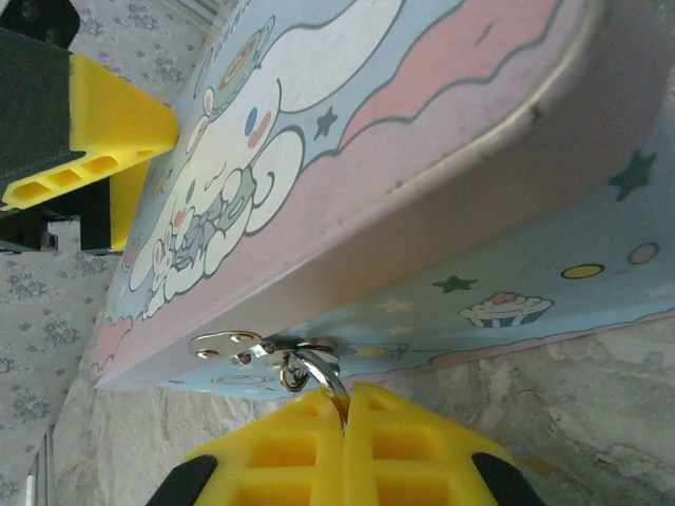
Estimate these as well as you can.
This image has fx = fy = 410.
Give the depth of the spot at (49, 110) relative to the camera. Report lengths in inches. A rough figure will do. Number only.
5

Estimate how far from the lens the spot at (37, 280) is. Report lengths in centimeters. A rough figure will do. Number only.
59

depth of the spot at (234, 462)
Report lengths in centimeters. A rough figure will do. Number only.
6

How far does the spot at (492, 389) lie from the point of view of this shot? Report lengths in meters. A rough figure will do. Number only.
0.11

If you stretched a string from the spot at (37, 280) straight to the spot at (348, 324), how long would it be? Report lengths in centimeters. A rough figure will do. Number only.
67

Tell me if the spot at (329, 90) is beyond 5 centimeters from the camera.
yes

